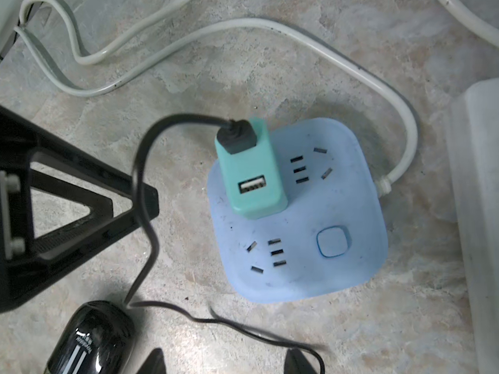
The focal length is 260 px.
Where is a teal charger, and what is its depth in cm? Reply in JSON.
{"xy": [252, 178], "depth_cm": 11.9}
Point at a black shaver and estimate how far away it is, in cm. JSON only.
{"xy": [90, 353], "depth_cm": 19.2}
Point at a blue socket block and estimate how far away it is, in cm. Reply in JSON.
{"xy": [305, 276], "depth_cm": 15.0}
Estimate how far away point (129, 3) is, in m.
0.251
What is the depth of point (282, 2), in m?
0.203
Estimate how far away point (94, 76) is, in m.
0.249
